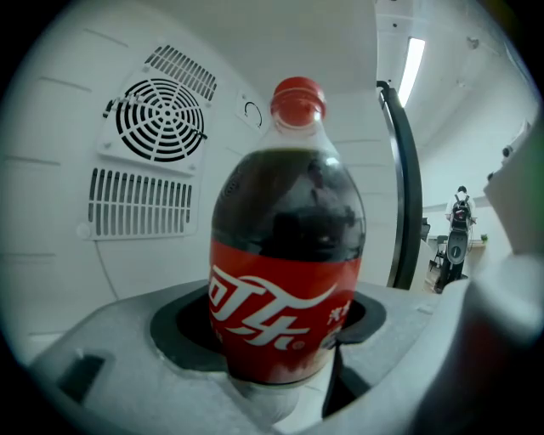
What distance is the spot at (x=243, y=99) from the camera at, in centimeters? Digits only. 15.9
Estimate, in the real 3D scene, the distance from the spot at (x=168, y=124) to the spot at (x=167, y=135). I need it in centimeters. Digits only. 1.0
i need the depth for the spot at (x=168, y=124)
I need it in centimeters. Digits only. 7.6
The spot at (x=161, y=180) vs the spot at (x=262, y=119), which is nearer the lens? spot at (x=161, y=180)
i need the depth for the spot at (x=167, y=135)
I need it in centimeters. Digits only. 7.8
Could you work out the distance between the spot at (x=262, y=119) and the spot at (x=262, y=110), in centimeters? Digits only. 1.8
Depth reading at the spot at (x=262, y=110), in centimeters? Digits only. 19.9
